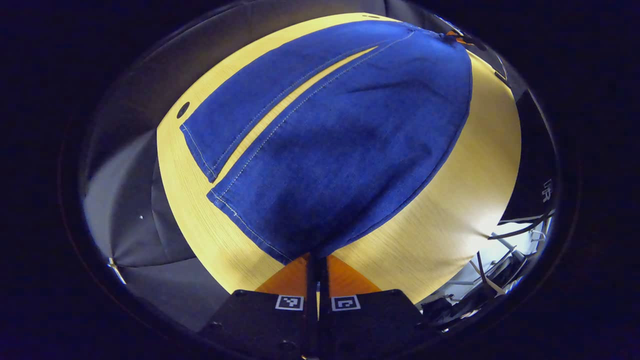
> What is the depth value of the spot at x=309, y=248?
about 0.147 m
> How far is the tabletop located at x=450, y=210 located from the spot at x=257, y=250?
about 0.224 m
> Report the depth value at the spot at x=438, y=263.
about 0.124 m
